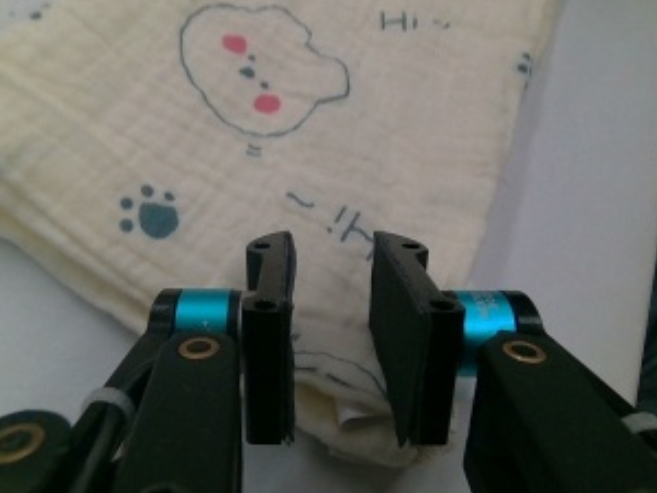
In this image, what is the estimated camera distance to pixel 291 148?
0.14m

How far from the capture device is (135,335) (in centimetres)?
10.9

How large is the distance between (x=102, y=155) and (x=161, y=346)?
7.1 centimetres

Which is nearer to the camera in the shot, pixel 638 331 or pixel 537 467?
pixel 537 467

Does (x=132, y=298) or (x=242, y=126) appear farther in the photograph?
(x=242, y=126)

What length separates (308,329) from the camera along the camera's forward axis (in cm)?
9.6

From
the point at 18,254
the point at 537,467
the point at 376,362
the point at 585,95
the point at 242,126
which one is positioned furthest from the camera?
the point at 585,95

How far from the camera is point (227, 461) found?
0.158 feet

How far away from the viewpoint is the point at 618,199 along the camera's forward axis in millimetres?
157

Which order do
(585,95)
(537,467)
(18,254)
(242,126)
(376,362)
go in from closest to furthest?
(537,467)
(376,362)
(18,254)
(242,126)
(585,95)

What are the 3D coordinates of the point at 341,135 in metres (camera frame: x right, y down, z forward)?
(0.004, -0.033, 0.145)

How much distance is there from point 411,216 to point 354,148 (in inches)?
1.05

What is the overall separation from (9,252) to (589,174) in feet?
0.56

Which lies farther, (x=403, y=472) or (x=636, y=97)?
(x=636, y=97)

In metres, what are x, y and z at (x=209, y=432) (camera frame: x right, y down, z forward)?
(-0.013, 0.021, 0.052)

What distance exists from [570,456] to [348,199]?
3.57 inches

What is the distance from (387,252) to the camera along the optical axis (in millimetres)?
92

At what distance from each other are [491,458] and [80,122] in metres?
0.12

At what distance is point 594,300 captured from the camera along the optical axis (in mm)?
136

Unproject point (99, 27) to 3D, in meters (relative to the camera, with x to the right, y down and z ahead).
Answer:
(-0.066, -0.063, 0.132)

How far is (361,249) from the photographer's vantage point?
0.11 m

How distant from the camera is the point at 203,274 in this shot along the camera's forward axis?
0.355 feet

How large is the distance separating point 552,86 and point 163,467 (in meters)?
0.18
